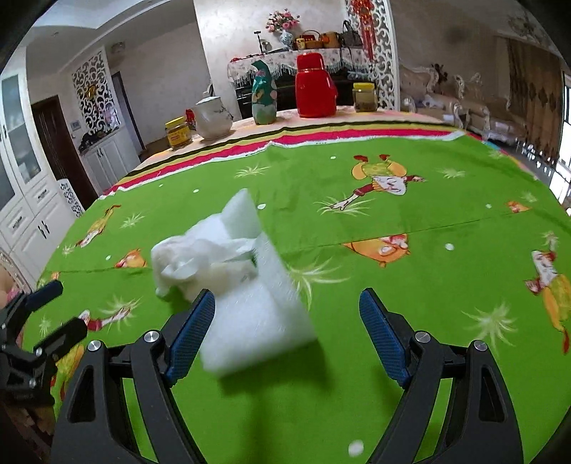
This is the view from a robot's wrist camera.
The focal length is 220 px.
Which is closer to the camera if you compare the foam block at [261, 321] and the tissue wad at [193, 261]?
1: the foam block
2: the tissue wad

1: the foam block

Which is closer to the camera if you compare point [245, 392] and point [356, 154]?
1: point [245, 392]
2: point [356, 154]

1: point [245, 392]

Which is closer to the camera if you compare point [173, 258] and point [137, 361]?
1: point [173, 258]
2: point [137, 361]

2: point [137, 361]

Which is closer to the camera if you compare point [458, 167] and point [142, 281]?
1: point [142, 281]
2: point [458, 167]

1: point [142, 281]

I want to know how far point [403, 92] is from the camera.
1: 50.9 centimetres
2: 93.5 centimetres
3: 171.8 centimetres

3: 171.8 centimetres

How far are the foam block at [261, 321] and the tissue wad at [193, 261] from each other?
1: 5.0 centimetres
2: 7.8 centimetres
3: 3.2 centimetres

2: 7.8 centimetres

